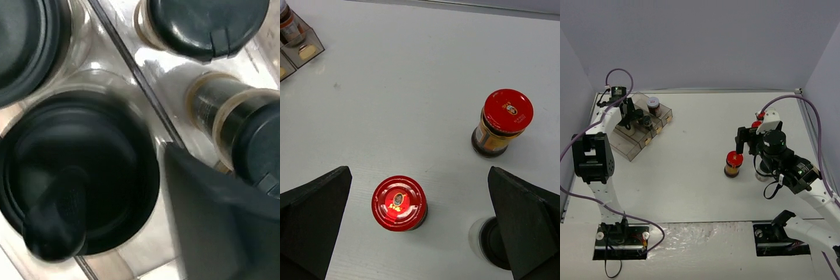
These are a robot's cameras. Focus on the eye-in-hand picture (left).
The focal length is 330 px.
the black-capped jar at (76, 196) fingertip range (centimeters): 5
